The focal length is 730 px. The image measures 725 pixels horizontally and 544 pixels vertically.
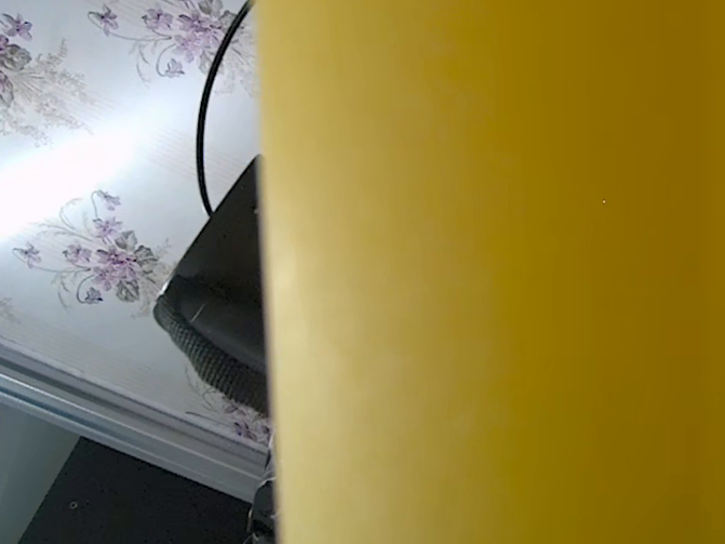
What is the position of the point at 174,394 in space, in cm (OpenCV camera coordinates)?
(-17.5, 10.6, 85.2)

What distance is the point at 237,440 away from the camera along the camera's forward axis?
0.86 m

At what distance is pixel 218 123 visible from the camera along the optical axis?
2.366 ft

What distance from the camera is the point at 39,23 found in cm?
71.9

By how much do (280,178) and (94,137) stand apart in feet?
2.44

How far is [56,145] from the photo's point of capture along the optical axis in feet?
2.51

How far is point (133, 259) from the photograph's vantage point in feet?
2.62

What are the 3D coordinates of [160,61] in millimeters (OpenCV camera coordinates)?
(-174, -182, 710)

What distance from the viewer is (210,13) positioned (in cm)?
68.1

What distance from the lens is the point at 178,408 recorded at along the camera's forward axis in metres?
0.86

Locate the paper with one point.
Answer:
[590,164]

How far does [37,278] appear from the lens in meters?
0.83
